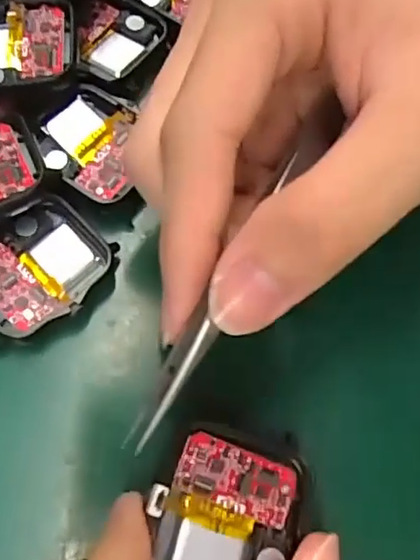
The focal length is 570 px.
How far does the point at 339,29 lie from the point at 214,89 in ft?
0.108

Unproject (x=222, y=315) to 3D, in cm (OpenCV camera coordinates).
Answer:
(0.3, 0.8, 13.0)

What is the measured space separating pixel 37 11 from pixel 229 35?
0.096 m

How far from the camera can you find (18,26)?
19.5 centimetres

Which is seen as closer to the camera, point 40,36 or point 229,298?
point 229,298

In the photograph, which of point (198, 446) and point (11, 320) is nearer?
point (198, 446)

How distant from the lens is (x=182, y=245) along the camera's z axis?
136 mm

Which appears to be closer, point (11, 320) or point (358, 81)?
point (358, 81)

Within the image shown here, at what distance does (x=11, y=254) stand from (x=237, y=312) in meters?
0.083

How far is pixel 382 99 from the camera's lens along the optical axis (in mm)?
131

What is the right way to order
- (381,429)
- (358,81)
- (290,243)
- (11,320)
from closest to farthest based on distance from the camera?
(290,243) < (358,81) < (11,320) < (381,429)

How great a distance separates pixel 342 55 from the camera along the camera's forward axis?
14.2 centimetres

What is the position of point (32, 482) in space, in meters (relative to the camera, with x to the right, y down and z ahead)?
(-0.059, 0.067, 0.184)

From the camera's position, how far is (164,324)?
13.9 centimetres

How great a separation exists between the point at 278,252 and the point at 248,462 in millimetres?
55

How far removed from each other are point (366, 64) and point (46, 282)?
0.106 m

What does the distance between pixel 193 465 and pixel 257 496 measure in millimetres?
18

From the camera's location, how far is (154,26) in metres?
0.214

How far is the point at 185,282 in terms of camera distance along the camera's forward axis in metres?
0.137

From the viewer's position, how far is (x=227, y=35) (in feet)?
0.444

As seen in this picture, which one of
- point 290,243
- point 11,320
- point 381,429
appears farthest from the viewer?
point 381,429

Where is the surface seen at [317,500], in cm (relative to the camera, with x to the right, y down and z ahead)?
(3.4, 7.0, 18.6)

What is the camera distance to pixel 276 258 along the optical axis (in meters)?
0.126
